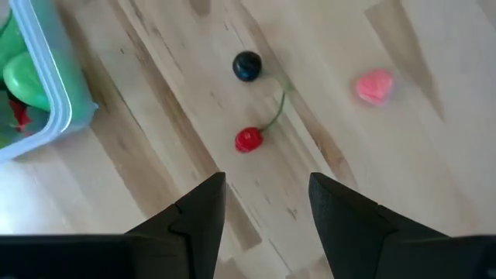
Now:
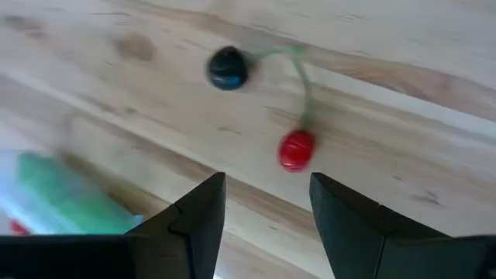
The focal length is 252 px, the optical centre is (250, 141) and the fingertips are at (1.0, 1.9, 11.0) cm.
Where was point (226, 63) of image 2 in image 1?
[250, 63]
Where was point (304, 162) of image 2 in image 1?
[247, 150]
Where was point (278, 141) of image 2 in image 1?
[242, 128]
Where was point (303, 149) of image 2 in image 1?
[252, 142]
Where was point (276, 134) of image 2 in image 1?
[241, 123]
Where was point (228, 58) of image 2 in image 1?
[253, 61]
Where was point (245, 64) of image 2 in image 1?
[259, 72]
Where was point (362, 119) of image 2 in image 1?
[292, 149]
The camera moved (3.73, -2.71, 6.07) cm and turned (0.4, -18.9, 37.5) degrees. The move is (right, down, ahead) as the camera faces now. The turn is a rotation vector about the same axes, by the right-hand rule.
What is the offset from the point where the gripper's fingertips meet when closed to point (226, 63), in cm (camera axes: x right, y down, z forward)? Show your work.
Same point in image 1: (250, 63)
Lens distortion: small
With the camera's turn undone = (250, 63) rotated by (-0.4, 18.9, -37.5) degrees = (280, 53)
Shift in x = 280 - 226 = 54 px
Pixels from centre = 280 - 250 = 30 px
Depth = (focal length * move right - pixels from centre * move ahead) / shift = (252 * 3.73 - 30 * 6.07) / 54 = (939.96 - 182.1) / 54 = 757.86 / 54 = 14.0 cm
Right of the camera = (x - centre x) * depth / focal length = (226 - 250) * 14.0 / 252 = -1.3 cm
Down from the camera = (y - centre y) * depth / focal length = (63 - 141) * 14.0 / 252 = -4.3 cm
Offset = (right, down, depth) - fingertips = (-1.3, -4.3, 14.0) - (1.0, 1.9, 11.0) = (-2.3, -6.2, 3.0) cm
Between the fingers? no
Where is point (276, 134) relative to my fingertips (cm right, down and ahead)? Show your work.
Same point in image 1: (241, 123)
Lens distortion: small
With the camera's turn undone = (241, 123) rotated by (-0.4, 18.9, -37.5) degrees = (311, 107)
Shift in x = 311 - 276 = 35 px
Pixels from centre = 311 - 250 = 61 px
Depth = (focal length * move right - pixels from centre * move ahead) / shift = (252 * 3.73 - 61 * 6.07) / 35 = (939.96 - 370.27) / 35 = 569.69 / 35 = 16.3 cm
Right of the camera = (x - centre x) * depth / focal length = (276 - 250) * 16.3 / 252 = 1.7 cm
Down from the camera = (y - centre y) * depth / focal length = (134 - 141) * 16.3 / 252 = -0.5 cm
Offset = (right, down, depth) - fingertips = (1.7, -0.5, 16.3) - (1.0, 1.9, 11.0) = (0.7, -2.4, 5.3) cm
Between the fingers? no
